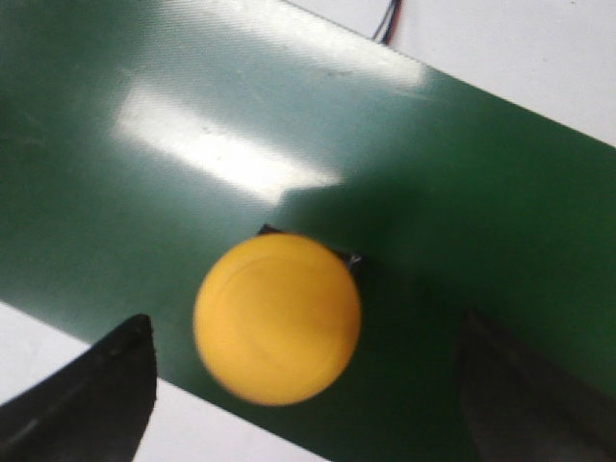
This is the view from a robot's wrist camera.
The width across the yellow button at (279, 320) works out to 3.9 cm.
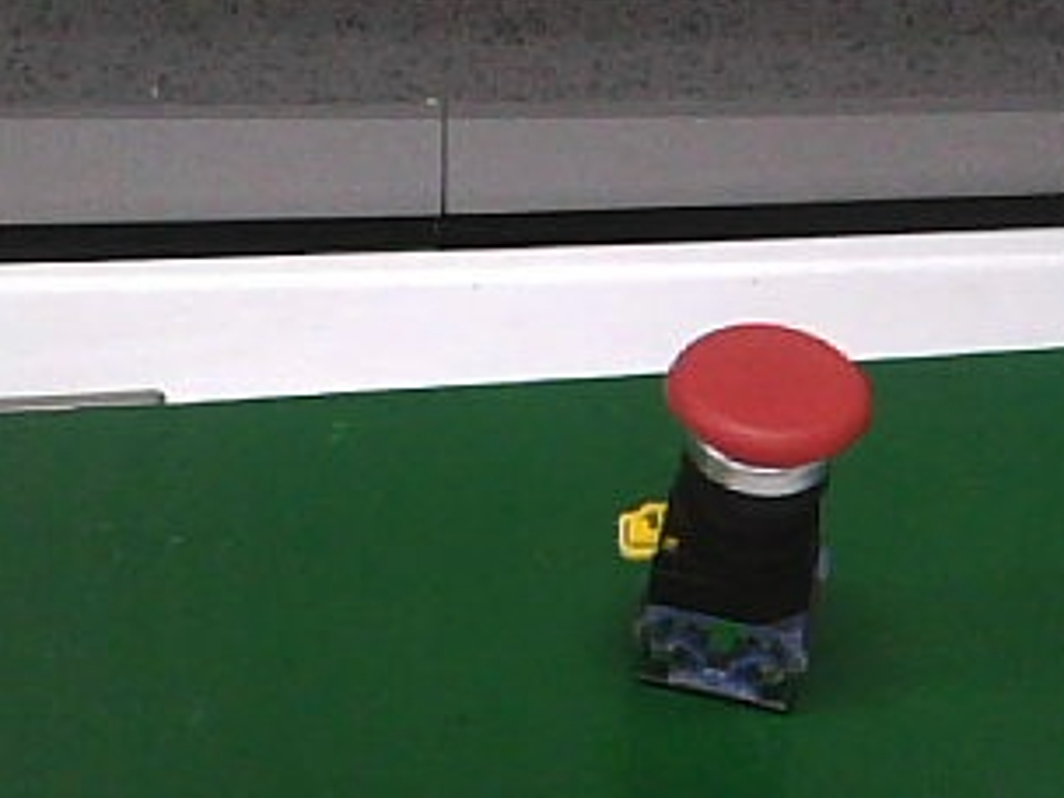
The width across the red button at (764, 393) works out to 3.7 cm.
